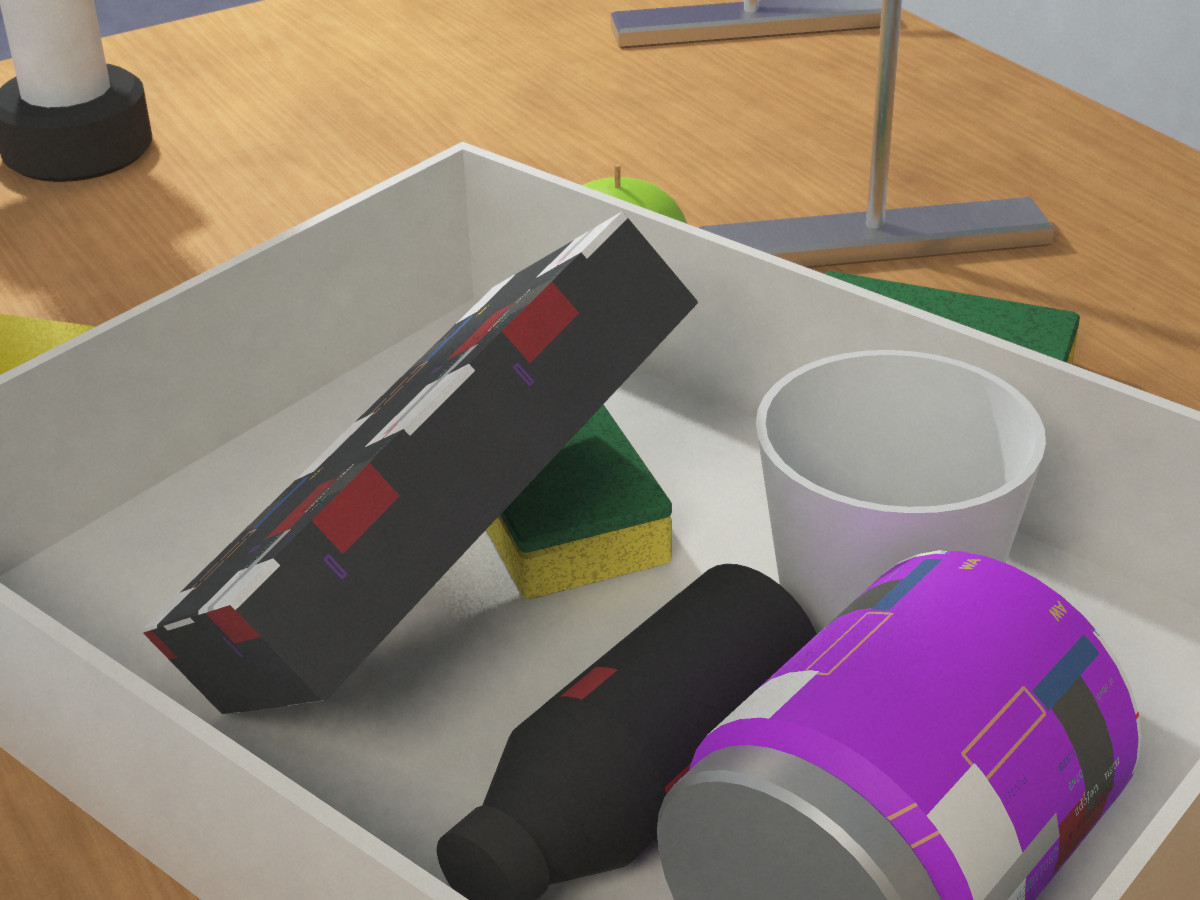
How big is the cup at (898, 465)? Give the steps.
True span ≈ 8.8 cm
Endpoints: (769, 514), (1037, 413)
Span in pixels = √((1037 - 769)² + (514 - 413)²) = 286 px
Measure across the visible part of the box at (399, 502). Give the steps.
True span ≈ 19.9 cm
Endpoints: (203, 694), (656, 253)
Span in pixels = √((656 - 203)² + (694 - 253)²) = 632 px
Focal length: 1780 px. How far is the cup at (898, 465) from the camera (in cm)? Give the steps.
Distance from the camera = focal length × true span / span in pixels = 1780 × 8.8 / 286 = 54.8 cm
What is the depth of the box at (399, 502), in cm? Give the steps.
Distance from the camera = focal length × true span / span in pixels = 1780 × 19.9 / 632 = 56.0 cm
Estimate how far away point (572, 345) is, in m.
0.546
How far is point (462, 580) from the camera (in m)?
0.627
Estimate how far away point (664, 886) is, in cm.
51.2
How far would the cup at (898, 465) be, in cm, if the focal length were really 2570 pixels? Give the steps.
Distance from the camera = focal length × true span / span in pixels = 2570 × 8.8 / 286 = 79.1 cm
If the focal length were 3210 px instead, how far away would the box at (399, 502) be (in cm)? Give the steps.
Distance from the camera = focal length × true span / span in pixels = 3210 × 19.9 / 632 = 101.1 cm
